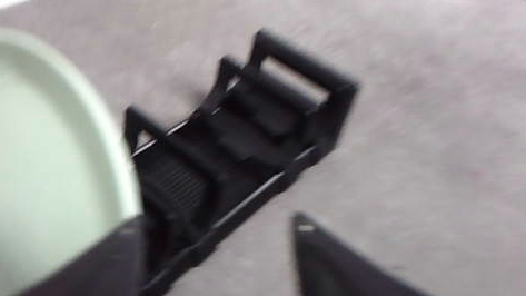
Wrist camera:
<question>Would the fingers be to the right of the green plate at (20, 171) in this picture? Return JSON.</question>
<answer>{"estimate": true}</answer>
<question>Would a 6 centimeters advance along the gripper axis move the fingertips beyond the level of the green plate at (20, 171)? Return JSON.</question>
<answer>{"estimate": false}</answer>
